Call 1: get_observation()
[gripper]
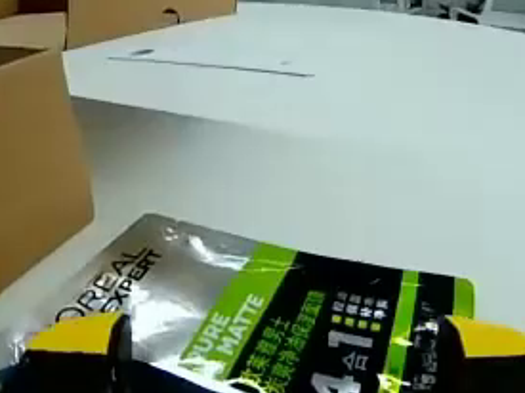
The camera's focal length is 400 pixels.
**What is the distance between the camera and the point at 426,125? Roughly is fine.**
Roughly 30 centimetres.

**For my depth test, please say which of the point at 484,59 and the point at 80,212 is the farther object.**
That's the point at 484,59.

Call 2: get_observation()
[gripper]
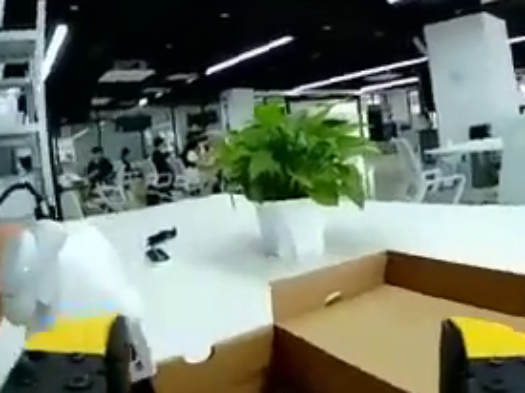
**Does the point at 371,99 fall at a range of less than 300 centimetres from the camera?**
no

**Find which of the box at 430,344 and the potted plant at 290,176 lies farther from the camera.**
The potted plant.

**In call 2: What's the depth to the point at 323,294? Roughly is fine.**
39 centimetres, roughly.

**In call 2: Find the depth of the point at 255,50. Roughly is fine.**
Estimated at 522 centimetres.

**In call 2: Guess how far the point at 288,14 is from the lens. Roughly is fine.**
436 centimetres.

